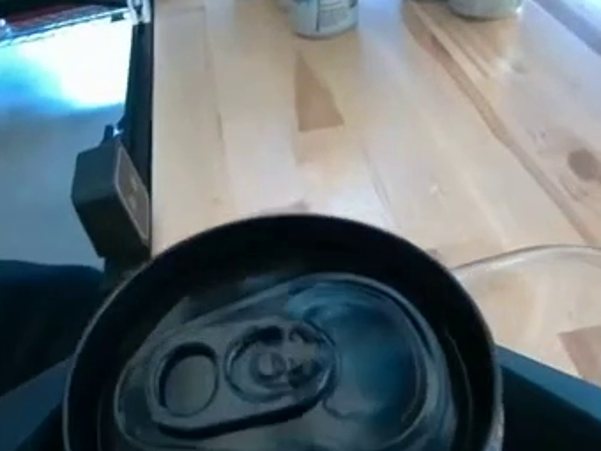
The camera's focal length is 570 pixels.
Q: Need the closer of the spot at [350, 36] and the spot at [59, 149] to the camera.
a) the spot at [59, 149] b) the spot at [350, 36]
A: b)
Q: Note to self: check how much farther the spot at [220, 4] is from the camera than the spot at [287, 333].
a) 0.49 m b) 0.27 m
A: a)
Q: Depth to the spot at [269, 301], please.
a) 0.09 m b) 0.02 m c) 0.04 m
A: a)
Q: depth from camera for the spot at [511, 409]
a) 0.09 m b) 0.06 m
A: a)
Q: What's the depth to the spot at [110, 425]?
a) 0.04 m b) 0.08 m c) 0.16 m
A: b)
Q: The spot at [220, 4] and the spot at [287, 333]: distance?
a) 2.43 m b) 1.15 m c) 0.55 m d) 0.26 m
A: c)
